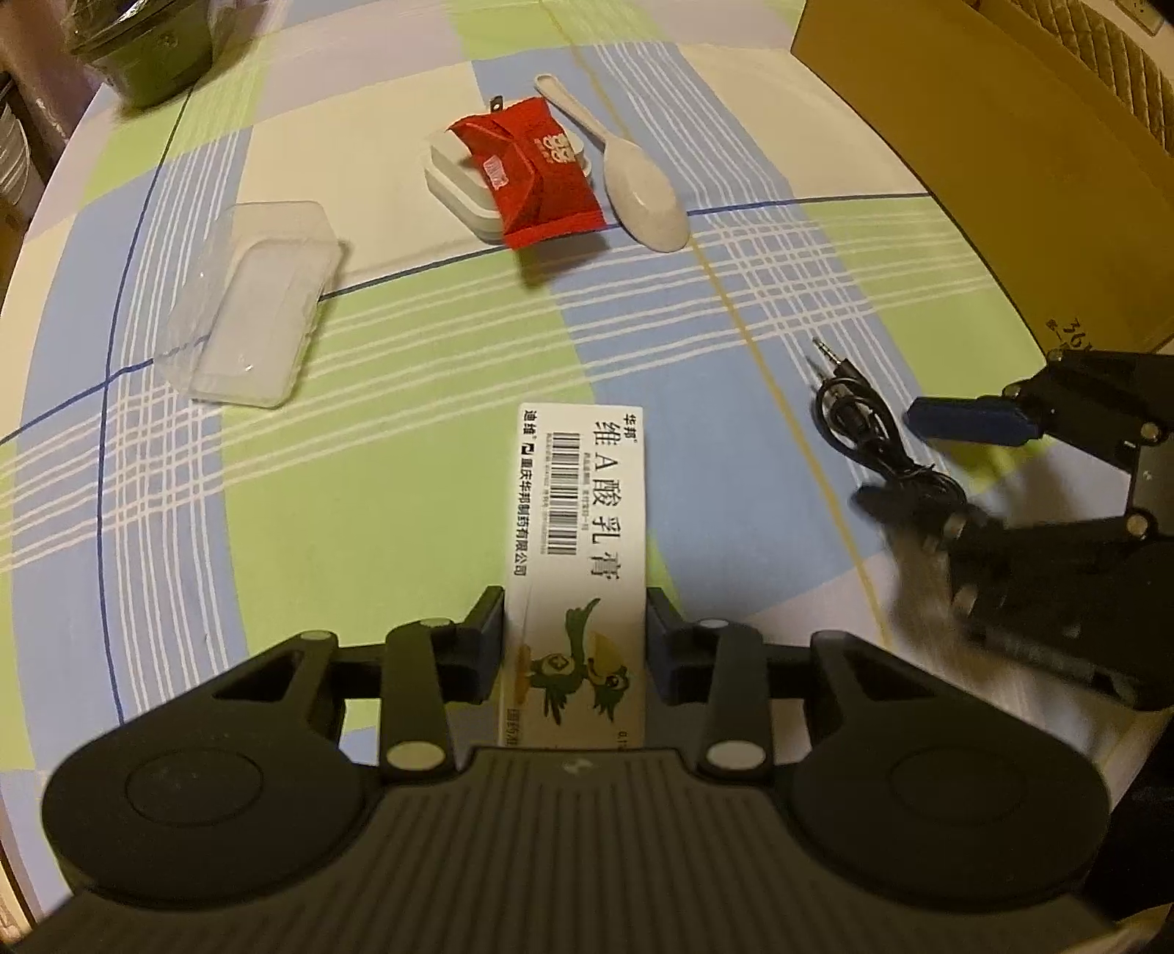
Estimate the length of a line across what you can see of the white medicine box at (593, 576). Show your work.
True size ≈ 3.8 cm
Edge pixels: (506, 574), (646, 578)
Size in pixels = √((646 − 506)² + (578 − 574)²) = 140 px
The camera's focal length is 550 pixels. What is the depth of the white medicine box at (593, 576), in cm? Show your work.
Distance from the camera = focal length × true size / size in pixels = 550 × 3.8 / 140 = 14.9 cm
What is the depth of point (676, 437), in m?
0.196
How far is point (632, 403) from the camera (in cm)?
20.0
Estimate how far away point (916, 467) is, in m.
0.182
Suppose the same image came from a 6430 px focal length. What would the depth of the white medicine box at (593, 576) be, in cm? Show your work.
Distance from the camera = focal length × true size / size in pixels = 6430 × 3.8 / 140 = 174.5 cm
